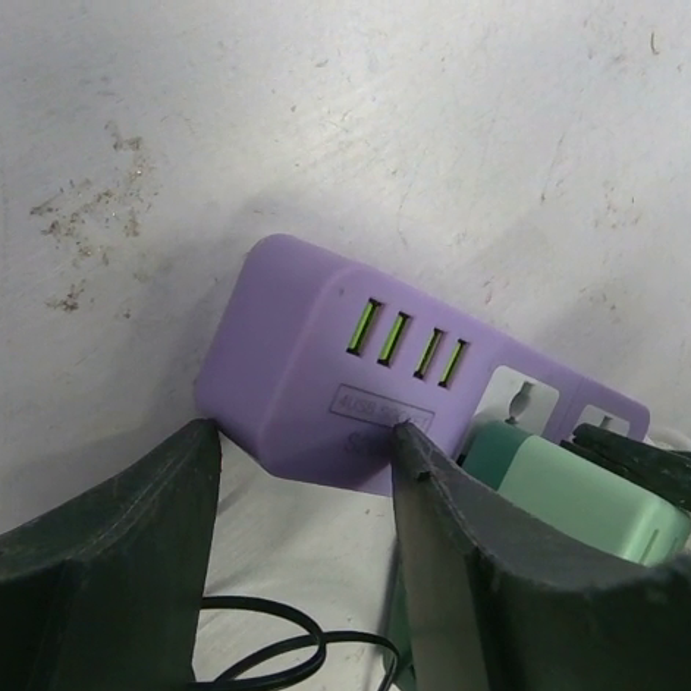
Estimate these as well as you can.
The purple power strip: nearer than 3 cm to the end effector's fingertips?
(A) No
(B) Yes
=> (B)
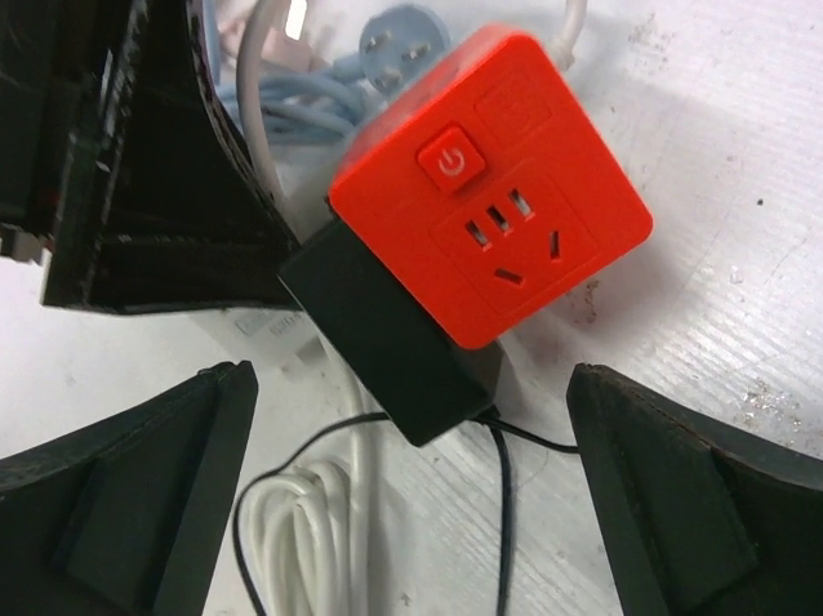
The plug at (484, 196): nearer than 11 cm to the end effector's fingertips?
(A) Yes
(B) No
=> (A)
